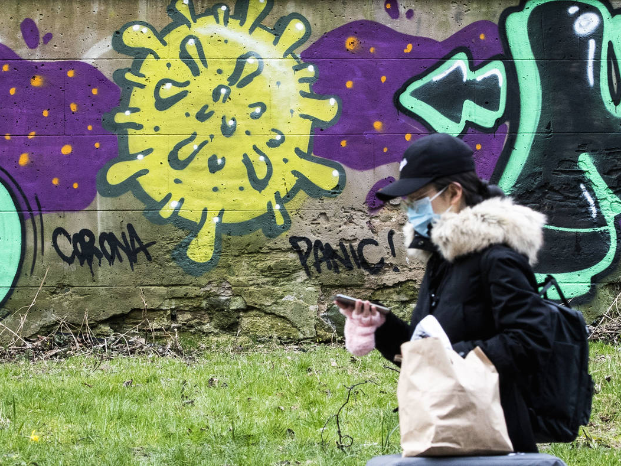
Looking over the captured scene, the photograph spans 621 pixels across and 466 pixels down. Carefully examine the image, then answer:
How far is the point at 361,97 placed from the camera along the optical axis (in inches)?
518

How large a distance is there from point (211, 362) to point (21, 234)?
2.35 m

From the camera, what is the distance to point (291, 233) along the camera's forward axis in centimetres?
1311

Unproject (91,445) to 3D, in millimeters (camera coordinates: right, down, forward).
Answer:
(-1198, 1160, 7887)

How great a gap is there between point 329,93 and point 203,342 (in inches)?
100.0

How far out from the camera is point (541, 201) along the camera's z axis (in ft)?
43.1

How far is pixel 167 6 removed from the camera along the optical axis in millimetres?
13082

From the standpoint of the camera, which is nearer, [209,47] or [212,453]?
[212,453]

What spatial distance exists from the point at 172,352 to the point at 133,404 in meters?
3.32

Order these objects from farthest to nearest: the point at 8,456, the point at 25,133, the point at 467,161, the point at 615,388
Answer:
the point at 25,133
the point at 615,388
the point at 8,456
the point at 467,161

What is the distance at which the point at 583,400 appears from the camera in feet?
14.1

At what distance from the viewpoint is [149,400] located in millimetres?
9613

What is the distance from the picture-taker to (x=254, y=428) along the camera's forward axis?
8392mm

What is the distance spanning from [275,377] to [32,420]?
88.7 inches

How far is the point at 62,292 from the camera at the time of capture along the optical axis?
1294cm

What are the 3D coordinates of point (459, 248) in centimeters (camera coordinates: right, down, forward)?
(45, 5, 438)

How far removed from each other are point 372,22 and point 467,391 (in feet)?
32.2

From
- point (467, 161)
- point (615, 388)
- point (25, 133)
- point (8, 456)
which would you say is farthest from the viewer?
point (25, 133)

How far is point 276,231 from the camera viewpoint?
515 inches

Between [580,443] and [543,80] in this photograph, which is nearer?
[580,443]

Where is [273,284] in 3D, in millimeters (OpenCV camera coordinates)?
(-341, 473, 13142)

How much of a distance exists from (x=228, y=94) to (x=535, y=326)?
9.31 metres

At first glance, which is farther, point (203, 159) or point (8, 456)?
point (203, 159)
